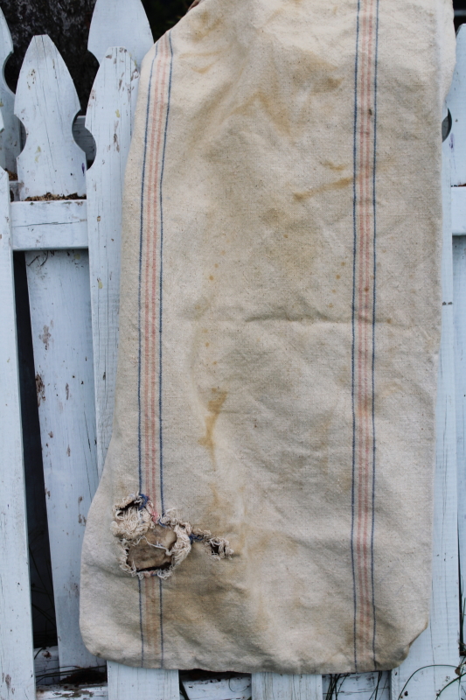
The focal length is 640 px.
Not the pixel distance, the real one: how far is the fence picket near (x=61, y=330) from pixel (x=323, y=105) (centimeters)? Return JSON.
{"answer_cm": 44.8}
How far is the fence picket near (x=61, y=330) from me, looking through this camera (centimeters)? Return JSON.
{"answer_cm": 86.4}
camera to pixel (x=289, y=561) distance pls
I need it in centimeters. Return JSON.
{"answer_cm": 82.2}
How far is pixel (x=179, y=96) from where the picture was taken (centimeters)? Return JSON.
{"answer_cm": 79.5}
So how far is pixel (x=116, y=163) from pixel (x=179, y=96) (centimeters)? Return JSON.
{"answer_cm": 11.7}
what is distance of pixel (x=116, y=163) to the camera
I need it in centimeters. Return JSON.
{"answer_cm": 83.1}
